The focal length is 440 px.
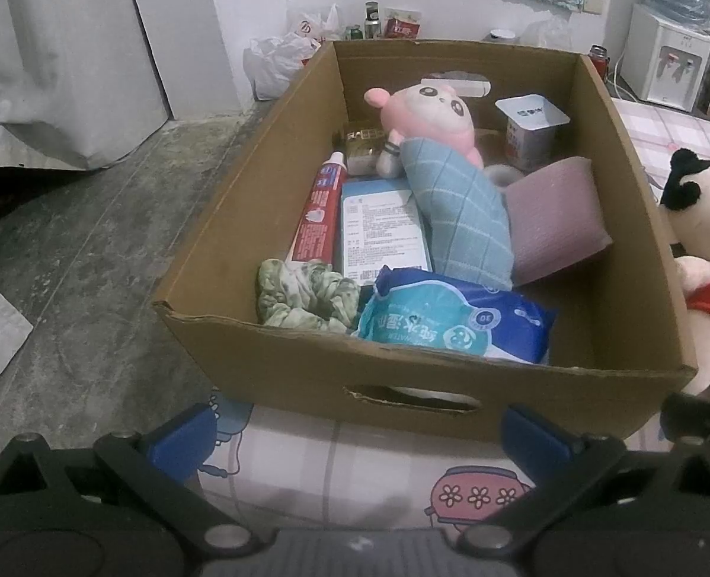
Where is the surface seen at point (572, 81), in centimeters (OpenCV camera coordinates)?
(24.1, -23.2, 41.1)

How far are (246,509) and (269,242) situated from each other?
211 millimetres

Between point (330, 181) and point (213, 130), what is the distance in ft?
3.81

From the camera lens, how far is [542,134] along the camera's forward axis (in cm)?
40.3

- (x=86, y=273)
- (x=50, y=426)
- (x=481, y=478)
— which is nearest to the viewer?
(x=481, y=478)

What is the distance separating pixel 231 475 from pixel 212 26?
138.9cm

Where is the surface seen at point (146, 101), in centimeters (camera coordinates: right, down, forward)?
(-75.2, -67.8, 136.5)

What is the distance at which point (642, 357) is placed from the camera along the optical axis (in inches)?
8.65

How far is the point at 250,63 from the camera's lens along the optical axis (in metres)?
1.39

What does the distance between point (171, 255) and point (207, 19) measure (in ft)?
2.62

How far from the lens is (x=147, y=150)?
4.530 feet

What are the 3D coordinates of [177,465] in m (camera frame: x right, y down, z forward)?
(-0.049, 0.048, 0.108)

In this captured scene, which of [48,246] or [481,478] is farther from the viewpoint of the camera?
[48,246]

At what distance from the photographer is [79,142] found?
1.20 m

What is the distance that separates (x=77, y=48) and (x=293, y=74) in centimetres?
75.5

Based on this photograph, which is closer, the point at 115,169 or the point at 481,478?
the point at 481,478

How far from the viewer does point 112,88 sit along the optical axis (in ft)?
3.97

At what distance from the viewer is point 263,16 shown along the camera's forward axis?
143.1 cm

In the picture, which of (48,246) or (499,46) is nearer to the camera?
(499,46)

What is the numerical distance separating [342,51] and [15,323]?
954 mm

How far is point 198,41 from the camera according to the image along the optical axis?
1.25m

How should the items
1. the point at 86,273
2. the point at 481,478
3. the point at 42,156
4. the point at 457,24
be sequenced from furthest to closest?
1. the point at 457,24
2. the point at 42,156
3. the point at 86,273
4. the point at 481,478

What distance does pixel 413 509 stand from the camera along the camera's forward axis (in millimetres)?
261
